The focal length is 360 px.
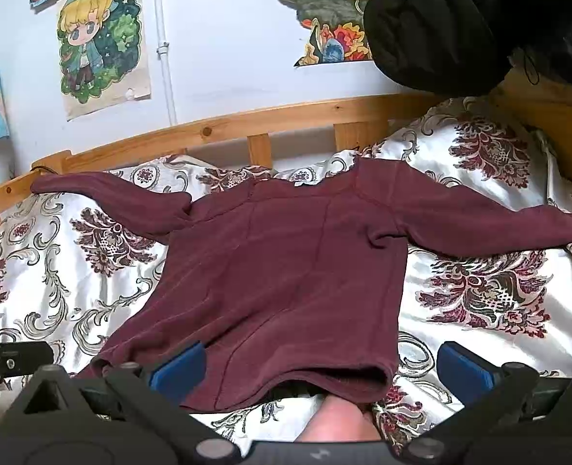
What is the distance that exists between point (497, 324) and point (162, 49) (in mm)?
855

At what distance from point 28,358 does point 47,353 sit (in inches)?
0.60

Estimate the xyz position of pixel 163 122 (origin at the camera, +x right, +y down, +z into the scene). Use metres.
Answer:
(-0.299, -0.267, 0.810)

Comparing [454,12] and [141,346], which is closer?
[141,346]

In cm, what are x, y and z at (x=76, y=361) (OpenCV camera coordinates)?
(-24.4, 14.0, 34.3)

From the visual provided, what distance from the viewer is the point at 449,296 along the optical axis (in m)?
0.36

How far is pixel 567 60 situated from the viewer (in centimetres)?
34.5

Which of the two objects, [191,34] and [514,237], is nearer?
[514,237]

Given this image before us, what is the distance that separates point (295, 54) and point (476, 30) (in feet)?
1.45

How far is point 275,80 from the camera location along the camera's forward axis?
0.78m

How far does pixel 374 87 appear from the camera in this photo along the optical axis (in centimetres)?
77.7

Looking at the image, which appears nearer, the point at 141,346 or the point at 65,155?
the point at 141,346

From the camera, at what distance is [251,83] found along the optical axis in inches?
30.79

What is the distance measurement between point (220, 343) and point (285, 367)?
0.13m

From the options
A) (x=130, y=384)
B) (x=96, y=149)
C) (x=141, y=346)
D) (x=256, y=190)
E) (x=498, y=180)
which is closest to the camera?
(x=130, y=384)

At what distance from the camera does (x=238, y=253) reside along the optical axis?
0.52 metres

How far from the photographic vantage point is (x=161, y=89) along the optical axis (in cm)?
78.2

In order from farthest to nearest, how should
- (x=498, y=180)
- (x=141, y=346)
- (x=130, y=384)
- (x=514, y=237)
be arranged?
(x=498, y=180) → (x=514, y=237) → (x=141, y=346) → (x=130, y=384)

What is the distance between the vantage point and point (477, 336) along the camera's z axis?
29.0cm

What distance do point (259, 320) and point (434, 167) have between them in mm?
382

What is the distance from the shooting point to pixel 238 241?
1.796ft

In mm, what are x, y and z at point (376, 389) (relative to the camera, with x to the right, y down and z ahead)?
(59, 104, 218)

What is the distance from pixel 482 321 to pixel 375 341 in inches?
4.54
